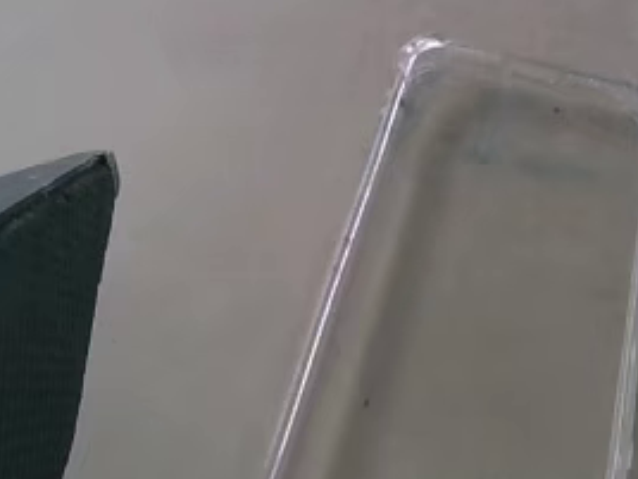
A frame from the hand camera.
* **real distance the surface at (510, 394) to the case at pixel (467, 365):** 9 millimeters
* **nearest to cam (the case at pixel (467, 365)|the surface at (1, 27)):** The case at pixel (467, 365)
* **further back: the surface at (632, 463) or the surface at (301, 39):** The surface at (301, 39)
